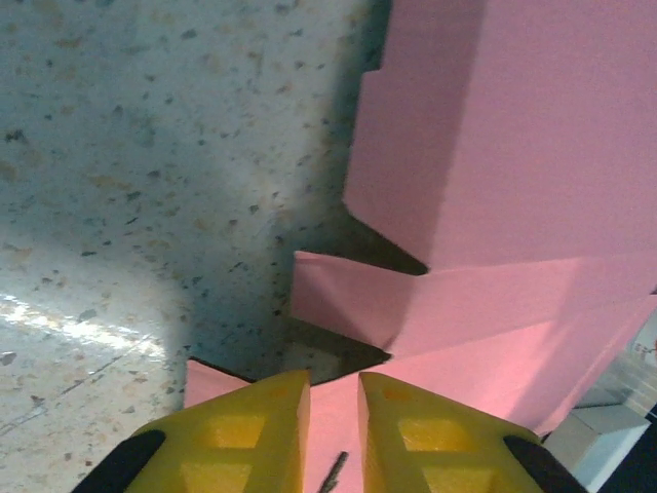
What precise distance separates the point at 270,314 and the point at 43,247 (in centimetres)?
6.5

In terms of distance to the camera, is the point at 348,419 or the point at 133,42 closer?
the point at 133,42

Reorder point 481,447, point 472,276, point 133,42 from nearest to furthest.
1. point 481,447
2. point 133,42
3. point 472,276

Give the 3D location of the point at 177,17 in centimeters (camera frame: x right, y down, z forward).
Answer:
(-3.1, -4.7, 8.2)

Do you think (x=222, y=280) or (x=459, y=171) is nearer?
(x=459, y=171)

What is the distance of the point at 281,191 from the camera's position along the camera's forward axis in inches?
4.42

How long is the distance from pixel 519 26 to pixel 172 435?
0.328 feet

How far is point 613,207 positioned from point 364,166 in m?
0.09

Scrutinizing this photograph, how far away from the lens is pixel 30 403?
0.10 metres

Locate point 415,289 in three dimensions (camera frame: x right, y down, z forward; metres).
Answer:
(0.021, 0.011, 0.098)

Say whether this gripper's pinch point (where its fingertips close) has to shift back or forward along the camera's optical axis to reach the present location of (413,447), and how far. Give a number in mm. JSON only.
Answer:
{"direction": "back", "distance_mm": 22}

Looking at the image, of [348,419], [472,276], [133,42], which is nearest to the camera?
[133,42]

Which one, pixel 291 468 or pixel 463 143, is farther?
pixel 463 143

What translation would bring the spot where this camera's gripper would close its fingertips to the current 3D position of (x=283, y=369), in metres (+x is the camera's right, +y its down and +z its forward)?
(-0.017, 0.010, 0.051)

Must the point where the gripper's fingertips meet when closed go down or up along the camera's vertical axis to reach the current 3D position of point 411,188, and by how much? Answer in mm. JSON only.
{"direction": "up", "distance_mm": 48}

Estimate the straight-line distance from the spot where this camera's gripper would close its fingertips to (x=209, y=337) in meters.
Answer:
0.05

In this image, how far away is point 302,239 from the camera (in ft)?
0.40

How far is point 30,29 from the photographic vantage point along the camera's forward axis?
71 mm

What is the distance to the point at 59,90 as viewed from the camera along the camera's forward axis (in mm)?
77

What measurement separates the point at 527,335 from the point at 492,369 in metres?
0.02

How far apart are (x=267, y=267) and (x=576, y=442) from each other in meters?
0.36

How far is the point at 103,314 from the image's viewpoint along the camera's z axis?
0.330 ft

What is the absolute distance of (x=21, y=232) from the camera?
0.275ft

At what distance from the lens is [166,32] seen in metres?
0.08

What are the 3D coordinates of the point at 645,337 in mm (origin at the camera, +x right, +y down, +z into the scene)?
(288, 83, 359)

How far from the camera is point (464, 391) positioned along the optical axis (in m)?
0.15

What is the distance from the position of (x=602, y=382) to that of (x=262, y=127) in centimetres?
43.8
